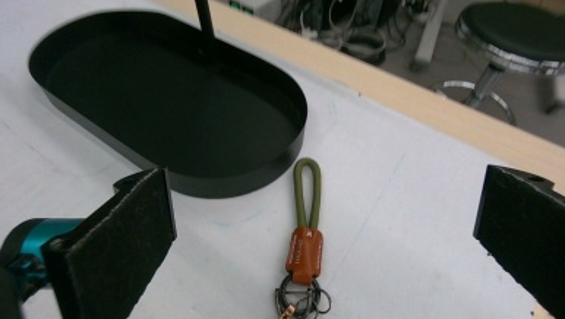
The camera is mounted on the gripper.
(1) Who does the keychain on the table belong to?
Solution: The photo doesn't show who owns the keychain, so I can't tell.
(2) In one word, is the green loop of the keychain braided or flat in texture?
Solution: Braided
(3) depth from camera for the empty black oval tray at pixel [163, 100]
Solution: 13 inches
(4) the depth at the keychain at pixel [306, 248]?
Solution: 9 inches
(5) The spot at [347, 318] is how far from the camera?
Solution: 8 inches
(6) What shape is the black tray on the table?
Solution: Oval with rounded ends
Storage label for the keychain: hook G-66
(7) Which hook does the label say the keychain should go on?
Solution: Hook G-66
